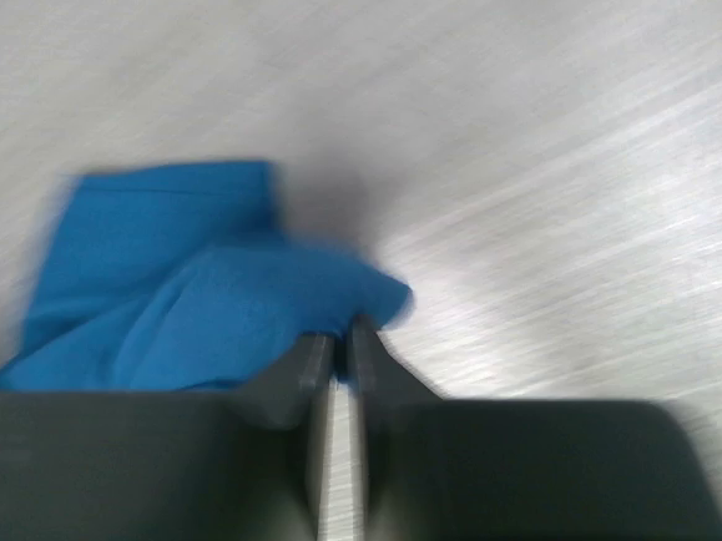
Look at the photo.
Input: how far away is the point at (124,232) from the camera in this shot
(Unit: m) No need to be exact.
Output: About 0.30 meters.
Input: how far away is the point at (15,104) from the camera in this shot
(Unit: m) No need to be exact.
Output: About 0.30 meters.
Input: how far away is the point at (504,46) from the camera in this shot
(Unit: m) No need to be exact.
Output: About 0.23 meters.
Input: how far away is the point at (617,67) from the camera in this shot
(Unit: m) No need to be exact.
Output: About 0.22 meters.
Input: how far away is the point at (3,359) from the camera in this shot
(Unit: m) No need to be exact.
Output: About 0.37 meters.
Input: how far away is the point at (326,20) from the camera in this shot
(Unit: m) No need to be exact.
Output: About 0.24 meters.
